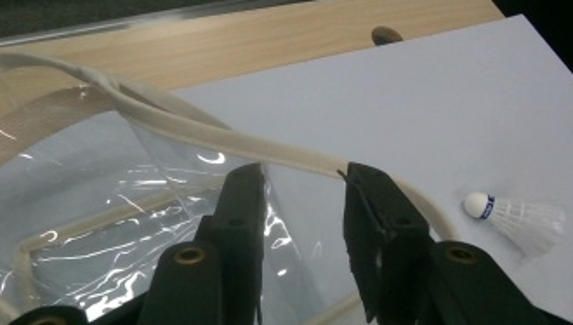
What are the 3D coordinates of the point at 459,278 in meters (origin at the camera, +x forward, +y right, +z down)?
(0.066, 0.030, 0.020)

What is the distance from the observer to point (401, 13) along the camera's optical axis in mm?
545

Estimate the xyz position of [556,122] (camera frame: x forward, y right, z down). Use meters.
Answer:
(0.502, 0.348, -0.051)

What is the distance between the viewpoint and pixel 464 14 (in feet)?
1.924

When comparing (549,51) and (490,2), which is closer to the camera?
(549,51)

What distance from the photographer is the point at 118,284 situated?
272mm

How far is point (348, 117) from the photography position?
404 millimetres

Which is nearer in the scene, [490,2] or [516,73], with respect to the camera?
[516,73]

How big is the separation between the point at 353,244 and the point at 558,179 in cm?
47.0

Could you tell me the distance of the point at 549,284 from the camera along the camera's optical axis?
38.7 cm

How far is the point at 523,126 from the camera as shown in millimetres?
481

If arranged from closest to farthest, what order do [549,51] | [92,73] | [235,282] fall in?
[235,282]
[92,73]
[549,51]

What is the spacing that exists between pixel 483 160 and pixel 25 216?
1.479 feet

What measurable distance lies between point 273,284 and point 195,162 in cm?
12.0

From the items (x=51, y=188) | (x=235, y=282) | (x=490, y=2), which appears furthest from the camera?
(x=490, y=2)

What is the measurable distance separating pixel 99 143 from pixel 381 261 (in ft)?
0.967

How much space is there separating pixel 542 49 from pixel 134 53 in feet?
1.840

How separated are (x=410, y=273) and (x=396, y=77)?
1.326 feet

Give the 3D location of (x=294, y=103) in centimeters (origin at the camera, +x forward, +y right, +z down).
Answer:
(39.0, 0.7, -6.0)

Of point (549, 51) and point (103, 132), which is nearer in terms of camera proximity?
point (103, 132)

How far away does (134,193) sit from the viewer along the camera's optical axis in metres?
0.302

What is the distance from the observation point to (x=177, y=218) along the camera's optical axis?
305 mm

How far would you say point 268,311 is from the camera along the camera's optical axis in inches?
11.48
